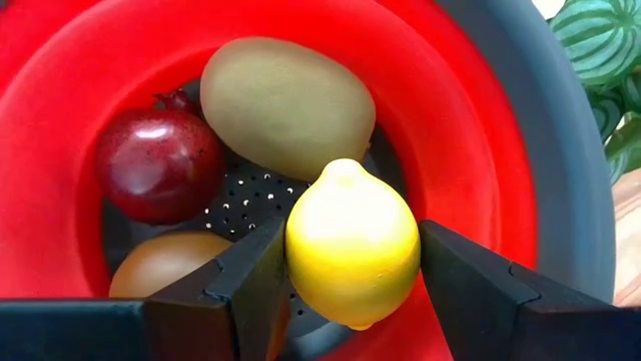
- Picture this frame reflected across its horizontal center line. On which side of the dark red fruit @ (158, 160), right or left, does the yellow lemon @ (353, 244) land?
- right
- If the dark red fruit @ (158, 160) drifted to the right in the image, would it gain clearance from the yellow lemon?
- no
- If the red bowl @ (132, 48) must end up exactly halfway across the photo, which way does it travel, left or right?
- right
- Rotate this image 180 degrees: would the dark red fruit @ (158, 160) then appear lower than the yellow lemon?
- yes
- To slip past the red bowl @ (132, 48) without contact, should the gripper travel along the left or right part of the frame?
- right
